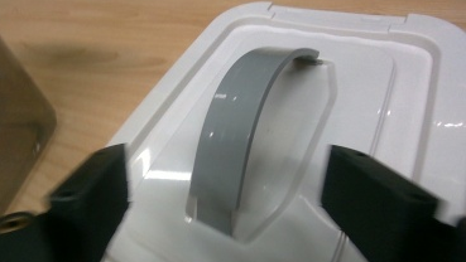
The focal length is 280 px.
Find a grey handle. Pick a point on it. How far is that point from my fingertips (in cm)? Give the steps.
Where the fingertips would meet: pixel (219, 165), depth ≈ 11.2 cm
Grey handle: pixel (240, 96), depth ≈ 12.0 cm
Ahead = object depth - fingertip depth = 12.0 - 11.2 = 0.8 cm
Right of the fingertips ≈ 1.0 cm
Down from the fingertips ≈ -3.0 cm
Total distance = sqrt(ahead^2 + right^2 + down^2) = sqrt(0.8^2 + 1.0^2 + (-3.0)^2) = 3.3 cm
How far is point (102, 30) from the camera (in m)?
0.271
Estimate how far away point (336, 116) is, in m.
0.158
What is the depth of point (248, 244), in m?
0.129
